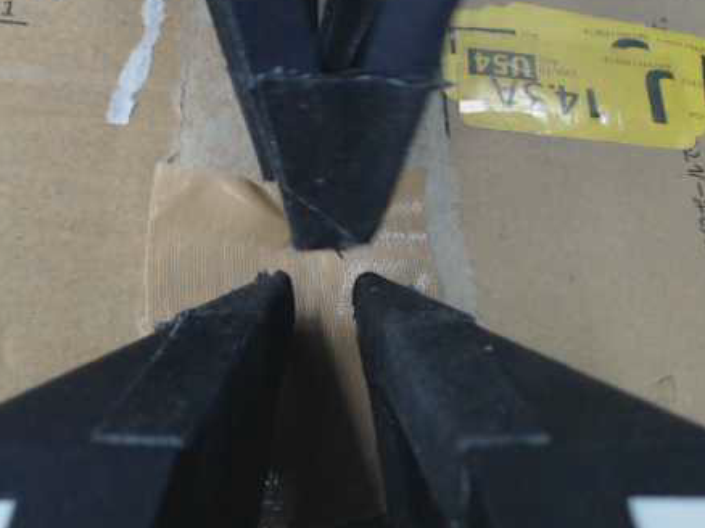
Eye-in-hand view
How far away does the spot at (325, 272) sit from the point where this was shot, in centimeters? 18.1 cm
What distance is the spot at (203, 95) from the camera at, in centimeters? 19.1 cm
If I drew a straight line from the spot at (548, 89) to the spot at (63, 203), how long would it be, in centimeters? 9.5 cm
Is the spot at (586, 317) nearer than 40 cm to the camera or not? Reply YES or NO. YES
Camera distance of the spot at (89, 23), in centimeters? 19.8 cm
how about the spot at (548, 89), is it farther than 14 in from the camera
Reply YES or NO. NO
